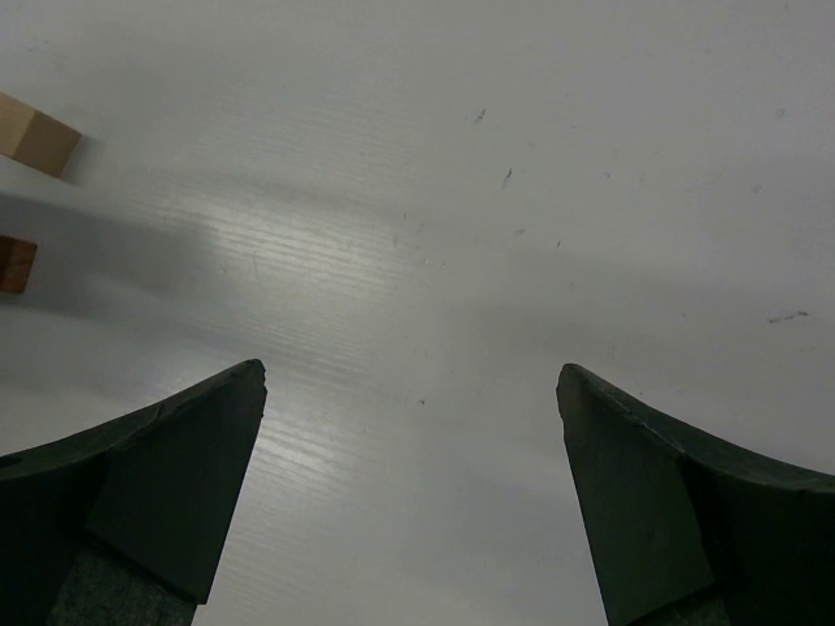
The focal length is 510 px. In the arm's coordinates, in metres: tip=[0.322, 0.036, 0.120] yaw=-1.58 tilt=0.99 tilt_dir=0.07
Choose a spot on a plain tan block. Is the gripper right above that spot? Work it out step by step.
Plain tan block: at (35, 140)
Spot straight below the gripper: (448, 370)
Gap right in the picture ≈ -0.220 m
Gap up in the picture ≈ 0.123 m
Picture right, in the arm's axes = (cos(yaw), sin(yaw)) = (cos(-1.58), sin(-1.58)) = (-0.009, -1.000)
Picture up, in the arm's axes = (-sin(yaw), cos(yaw)) = (1.000, -0.009)
Move = gap right × picture right + gap up × picture up = -0.220 × (-0.009, -1.000) + 0.123 × (1.000, -0.009) = (0.125, 0.219) m
Goal = tip + move = (0.322, 0.036) + (0.125, 0.219) = (0.447, 0.255) m
Length of the move = √(0.125² + 0.219²) = 0.252 m
Lined up (within 0.02 m)? 0.252 ≥ 0.02, so no
